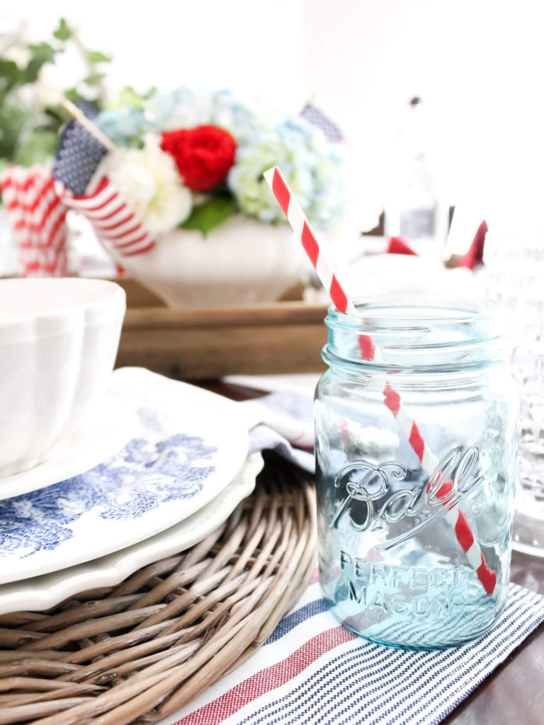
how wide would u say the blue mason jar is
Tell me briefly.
Best guess: 77 millimeters.
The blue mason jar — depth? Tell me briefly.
396 millimeters, roughly.
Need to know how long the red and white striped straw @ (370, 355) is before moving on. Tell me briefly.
Around 190 millimeters, longest side.
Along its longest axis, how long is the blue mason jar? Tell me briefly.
Looks like 139 millimeters.
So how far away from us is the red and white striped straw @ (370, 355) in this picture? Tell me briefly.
Estimated at 393 millimeters.
